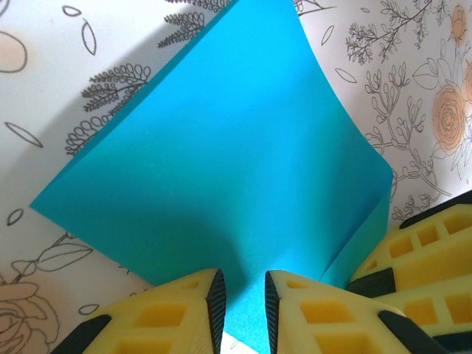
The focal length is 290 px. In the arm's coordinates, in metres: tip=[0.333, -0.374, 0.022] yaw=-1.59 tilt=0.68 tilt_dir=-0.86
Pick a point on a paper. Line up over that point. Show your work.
Paper: at (222, 162)
Going straight down, the gripper lands at: (239, 279)
Error right in the image ≈ -0.008 m
Error up in the image ≈ 0.039 m
Image right, in the arm's axes = (cos(yaw), sin(yaw)) = (cos(-1.59), sin(-1.59)) = (-0.019, -1.000)
Image up, in the arm's axes = (-sin(yaw), cos(yaw)) = (1.000, -0.019)
Move = error right × image right + error up × image up = -0.008 × (-0.019, -1.000) + 0.039 × (1.000, -0.019) = (0.039, 0.007) m
Goal = tip + move = (0.333, -0.374) + (0.039, 0.007) = (0.372, -0.367) m
Distance to move = √(0.039² + 0.007²) = 0.040 m
Lined up to begin with (within 0.02 m)? 0.040 ≥ 0.02, so no
